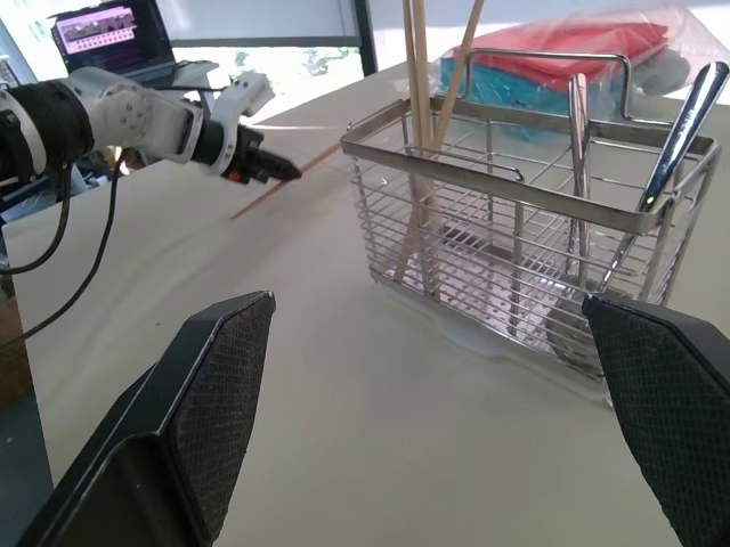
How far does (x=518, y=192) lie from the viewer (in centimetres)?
22.2

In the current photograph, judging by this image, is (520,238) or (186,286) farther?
(186,286)

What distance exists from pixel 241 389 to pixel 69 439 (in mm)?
330

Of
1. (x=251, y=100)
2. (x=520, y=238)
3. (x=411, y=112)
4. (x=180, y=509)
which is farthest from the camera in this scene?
(x=251, y=100)

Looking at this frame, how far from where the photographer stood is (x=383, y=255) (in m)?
0.389

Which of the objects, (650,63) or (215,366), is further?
(650,63)

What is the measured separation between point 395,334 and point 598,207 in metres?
0.189

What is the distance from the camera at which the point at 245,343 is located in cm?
8.3

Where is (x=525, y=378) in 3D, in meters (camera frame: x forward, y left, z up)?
(0.300, -0.111, -0.071)

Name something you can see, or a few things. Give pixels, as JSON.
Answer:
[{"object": "laptop", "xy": [108, 29]}, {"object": "metal spoon", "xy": [680, 131]}]

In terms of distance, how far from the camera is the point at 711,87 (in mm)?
218

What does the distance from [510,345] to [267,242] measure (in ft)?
0.898

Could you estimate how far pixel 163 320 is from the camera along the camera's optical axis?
408mm

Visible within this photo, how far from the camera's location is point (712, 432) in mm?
63

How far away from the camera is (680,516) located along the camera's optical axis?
0.224 ft

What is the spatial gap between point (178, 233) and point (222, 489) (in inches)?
19.49

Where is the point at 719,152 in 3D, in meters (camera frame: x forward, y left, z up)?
(0.220, -0.178, 0.060)

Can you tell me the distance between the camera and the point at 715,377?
0.063 m
